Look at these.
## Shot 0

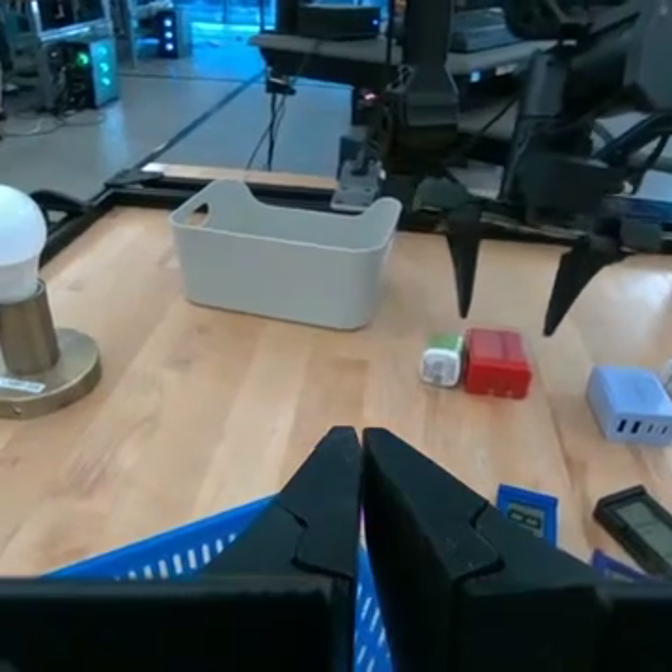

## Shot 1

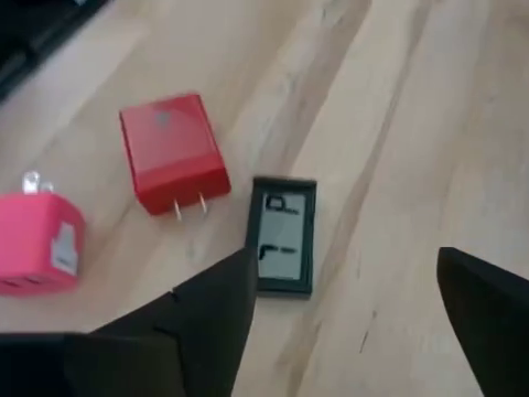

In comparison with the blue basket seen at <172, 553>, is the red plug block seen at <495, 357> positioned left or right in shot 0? right
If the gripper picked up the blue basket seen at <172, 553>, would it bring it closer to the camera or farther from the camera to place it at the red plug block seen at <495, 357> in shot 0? farther
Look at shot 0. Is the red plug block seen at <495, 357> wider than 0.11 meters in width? no
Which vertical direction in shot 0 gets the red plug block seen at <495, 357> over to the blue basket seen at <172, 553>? down
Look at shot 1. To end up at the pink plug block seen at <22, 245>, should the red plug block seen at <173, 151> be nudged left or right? left
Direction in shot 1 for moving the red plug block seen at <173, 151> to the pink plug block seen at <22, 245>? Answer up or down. down
